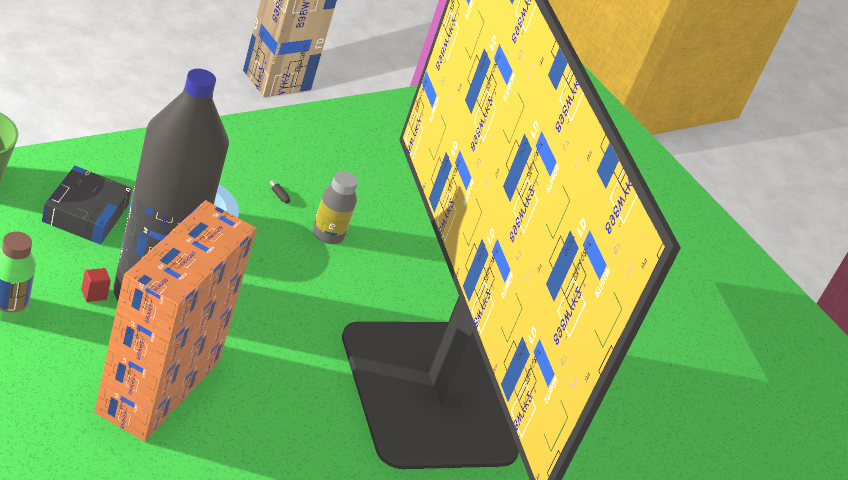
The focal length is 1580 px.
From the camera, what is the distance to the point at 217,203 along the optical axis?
1.915 m

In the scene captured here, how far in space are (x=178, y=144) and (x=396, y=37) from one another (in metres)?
2.371

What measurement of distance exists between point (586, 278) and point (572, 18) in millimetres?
2590

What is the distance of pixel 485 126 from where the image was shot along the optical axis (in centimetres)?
168.0

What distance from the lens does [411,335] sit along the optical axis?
1874mm

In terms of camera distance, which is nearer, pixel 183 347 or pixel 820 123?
pixel 183 347

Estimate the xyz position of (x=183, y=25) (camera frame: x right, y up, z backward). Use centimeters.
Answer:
(-57.1, 50.9, -374.6)

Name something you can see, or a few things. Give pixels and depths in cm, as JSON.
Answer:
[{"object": "box", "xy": [173, 319], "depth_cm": 153.9}, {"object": "bottle", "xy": [336, 209], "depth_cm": 193.6}]

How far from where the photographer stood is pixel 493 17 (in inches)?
65.72

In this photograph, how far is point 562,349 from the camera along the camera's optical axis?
1.498 meters

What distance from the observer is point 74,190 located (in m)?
1.869

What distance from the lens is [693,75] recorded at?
152.30 inches

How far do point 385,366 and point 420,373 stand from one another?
42 mm

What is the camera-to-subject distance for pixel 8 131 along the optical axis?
186.2 cm

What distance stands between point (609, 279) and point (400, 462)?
412 mm

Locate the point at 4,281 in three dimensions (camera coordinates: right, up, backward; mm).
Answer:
(-448, -44, -1686)

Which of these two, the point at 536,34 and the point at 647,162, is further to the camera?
the point at 647,162

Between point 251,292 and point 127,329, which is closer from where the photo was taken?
point 127,329
